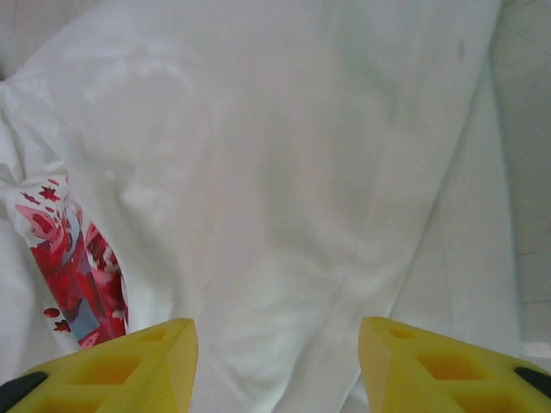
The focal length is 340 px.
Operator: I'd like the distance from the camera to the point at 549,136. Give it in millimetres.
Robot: 99 mm.
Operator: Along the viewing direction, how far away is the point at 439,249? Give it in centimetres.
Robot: 12.5 cm.
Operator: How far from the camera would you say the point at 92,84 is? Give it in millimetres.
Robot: 236 mm.
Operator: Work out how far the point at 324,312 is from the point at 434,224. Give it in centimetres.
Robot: 6.9 cm.
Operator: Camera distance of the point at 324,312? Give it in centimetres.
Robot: 16.3 cm.
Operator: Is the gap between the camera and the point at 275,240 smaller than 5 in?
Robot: No.
